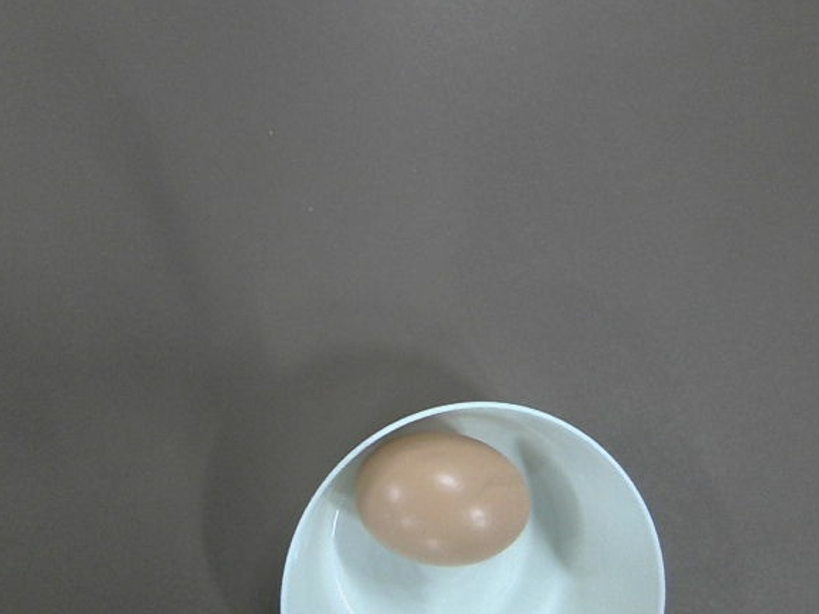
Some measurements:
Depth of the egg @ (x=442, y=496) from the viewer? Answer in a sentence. The distance between the lens and the egg @ (x=442, y=496) is 8.5in.
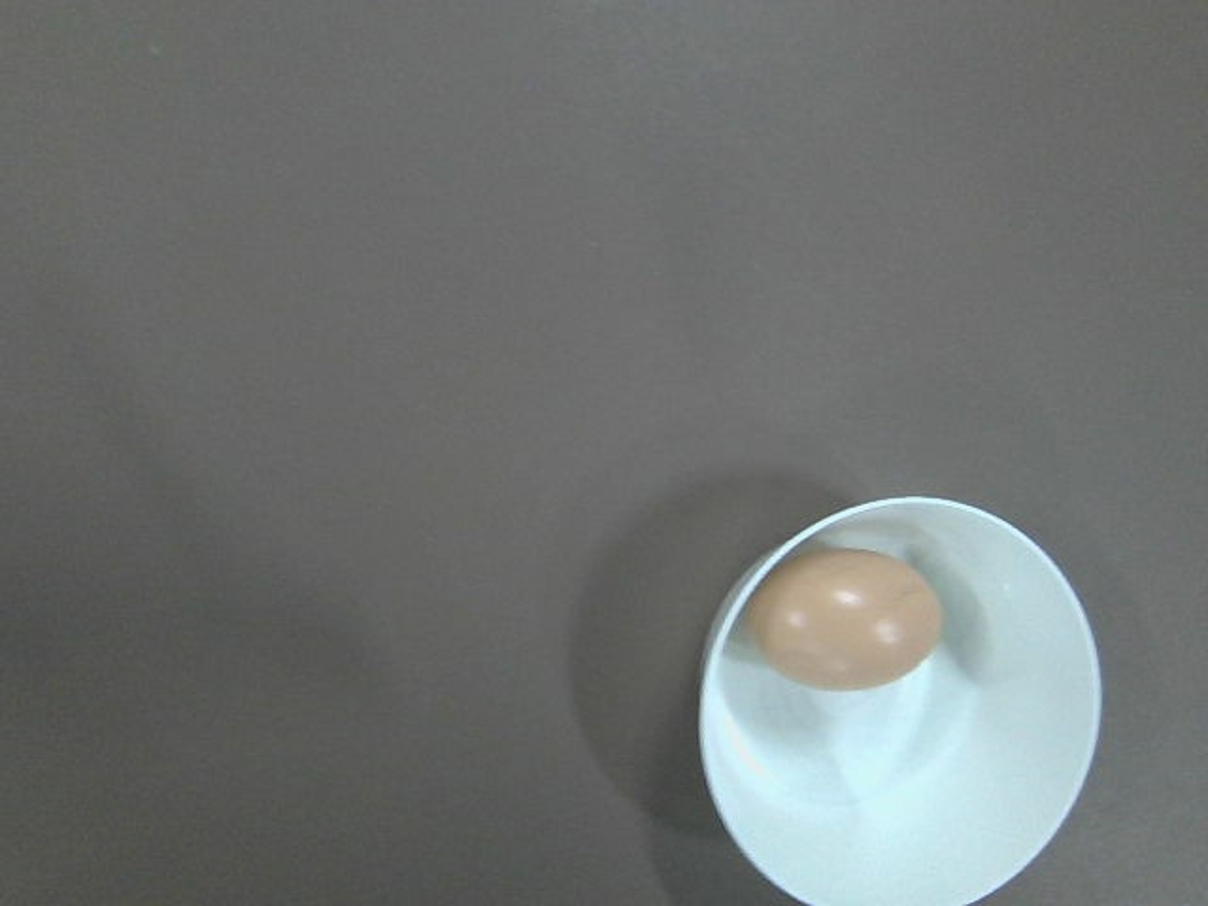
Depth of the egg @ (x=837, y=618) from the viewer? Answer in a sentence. The distance between the lens and the egg @ (x=837, y=618) is 10.8in.
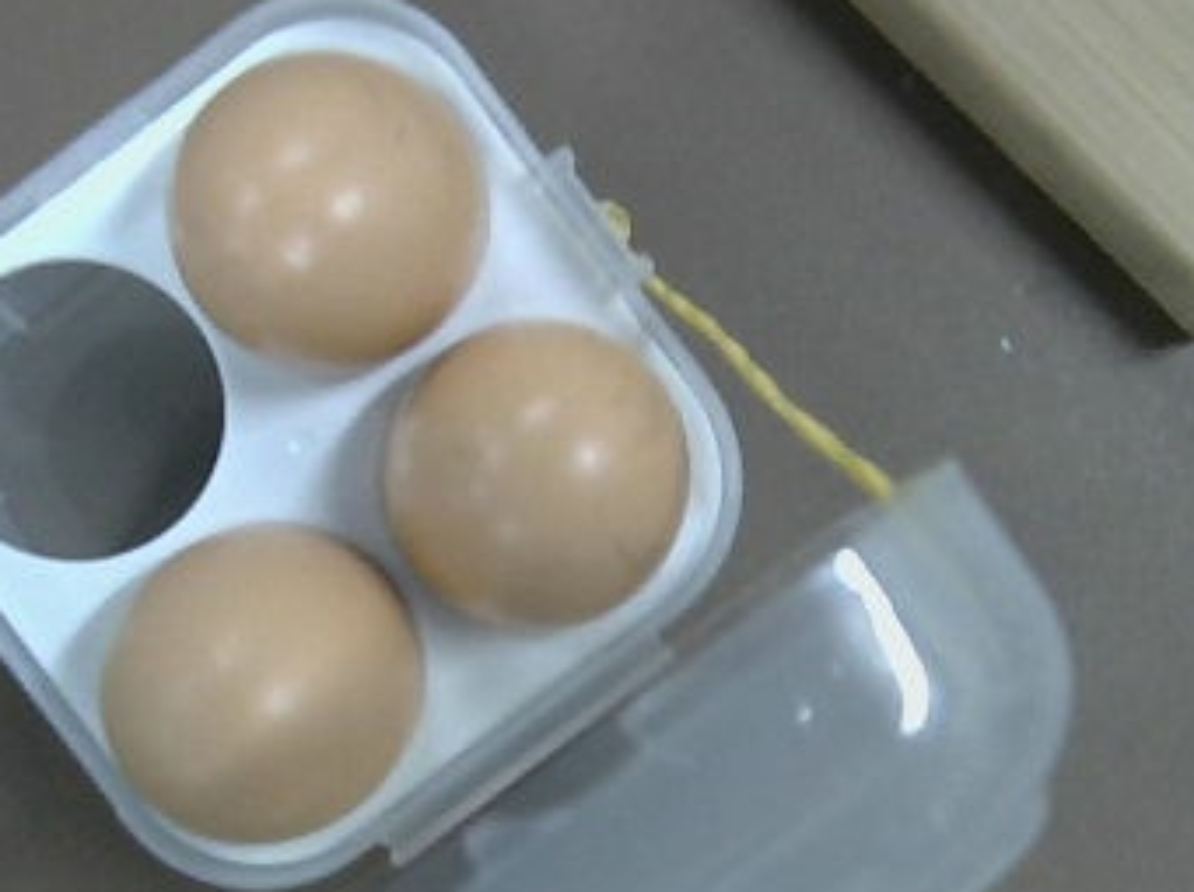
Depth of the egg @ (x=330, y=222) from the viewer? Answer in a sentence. The distance between the lens and the egg @ (x=330, y=222) is 8.0in.
